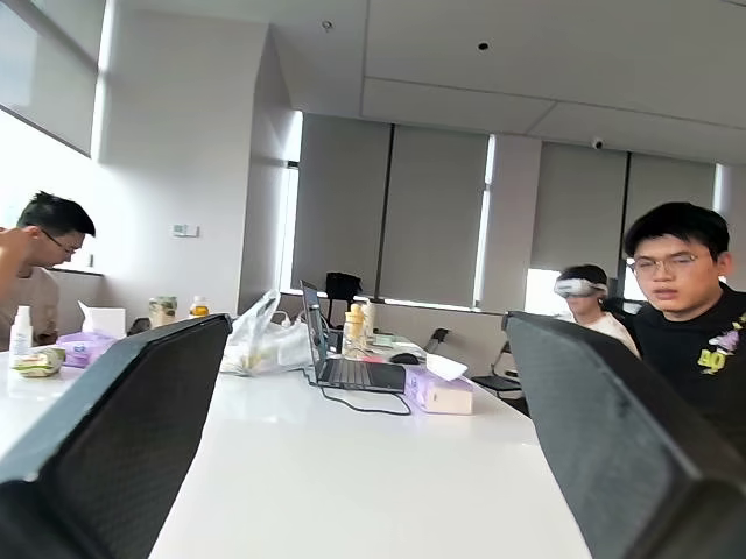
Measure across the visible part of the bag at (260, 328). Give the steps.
True span ≈ 17.2 cm
Edges: (257, 303), (267, 372)
Span in the image = sqrt((267 - 257)^2 + (372 - 303)^2) = 70 px
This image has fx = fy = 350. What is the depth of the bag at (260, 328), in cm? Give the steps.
Distance from the camera = focal length * true span / span in the image = 350 * 17.2 / 70 = 86.0 cm
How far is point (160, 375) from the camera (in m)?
0.071
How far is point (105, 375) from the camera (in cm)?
6.3
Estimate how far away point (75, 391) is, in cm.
6.0
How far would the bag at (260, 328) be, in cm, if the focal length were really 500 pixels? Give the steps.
Distance from the camera = focal length * true span / span in the image = 500 * 17.2 / 70 = 122.9 cm
